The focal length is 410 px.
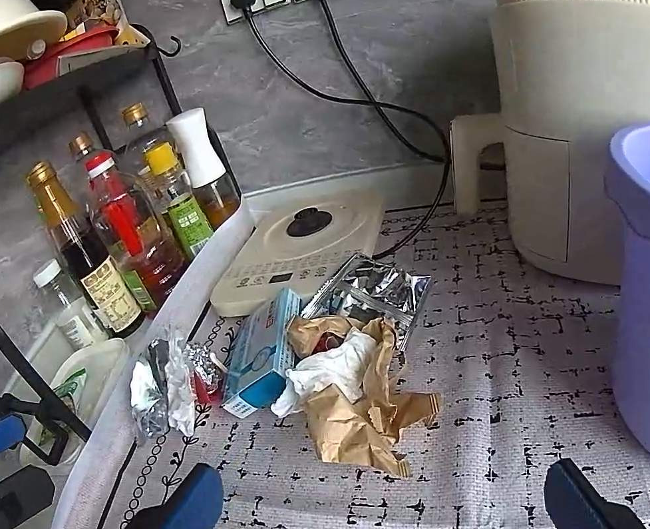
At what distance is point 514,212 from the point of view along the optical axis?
1.135ft

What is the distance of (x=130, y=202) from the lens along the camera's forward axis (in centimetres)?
43.3

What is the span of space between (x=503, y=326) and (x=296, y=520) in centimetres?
21.4

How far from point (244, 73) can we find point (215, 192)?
0.546 ft

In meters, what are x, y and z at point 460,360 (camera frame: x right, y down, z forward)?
(0.101, 0.070, 0.289)

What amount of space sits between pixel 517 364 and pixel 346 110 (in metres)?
0.380

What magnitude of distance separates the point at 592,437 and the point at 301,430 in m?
0.204

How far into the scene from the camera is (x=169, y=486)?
270 mm

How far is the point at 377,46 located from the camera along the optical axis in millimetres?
449

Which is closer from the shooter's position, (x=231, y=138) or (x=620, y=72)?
(x=620, y=72)

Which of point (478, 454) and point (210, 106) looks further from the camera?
point (210, 106)

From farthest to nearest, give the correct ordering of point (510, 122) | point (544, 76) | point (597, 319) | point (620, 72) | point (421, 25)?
1. point (421, 25)
2. point (510, 122)
3. point (597, 319)
4. point (544, 76)
5. point (620, 72)

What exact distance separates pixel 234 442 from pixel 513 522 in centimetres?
21.1

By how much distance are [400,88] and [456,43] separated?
0.092 m

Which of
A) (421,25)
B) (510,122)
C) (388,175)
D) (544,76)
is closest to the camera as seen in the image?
(544,76)

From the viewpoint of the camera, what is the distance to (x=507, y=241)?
397 millimetres

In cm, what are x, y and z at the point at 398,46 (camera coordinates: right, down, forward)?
(7.8, -26.8, 44.2)

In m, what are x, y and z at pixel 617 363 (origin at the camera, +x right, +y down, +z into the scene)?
(0.184, 0.055, 0.206)

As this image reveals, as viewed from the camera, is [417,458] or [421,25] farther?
[421,25]

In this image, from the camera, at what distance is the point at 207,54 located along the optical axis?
497mm

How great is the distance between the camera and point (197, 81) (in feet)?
1.719

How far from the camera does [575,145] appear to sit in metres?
0.250

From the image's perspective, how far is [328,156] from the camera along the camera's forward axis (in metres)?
0.550
